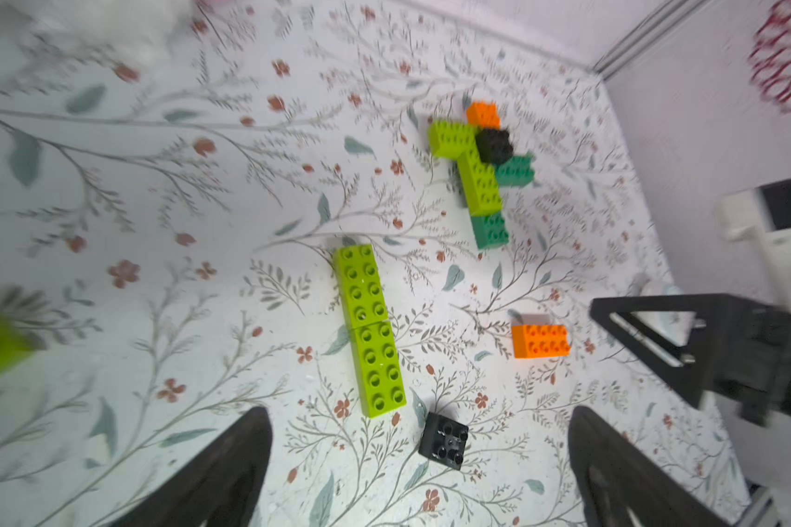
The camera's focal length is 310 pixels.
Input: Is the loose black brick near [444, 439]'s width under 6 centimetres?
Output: yes
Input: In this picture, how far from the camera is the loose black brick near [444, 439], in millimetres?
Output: approx. 261 millimetres
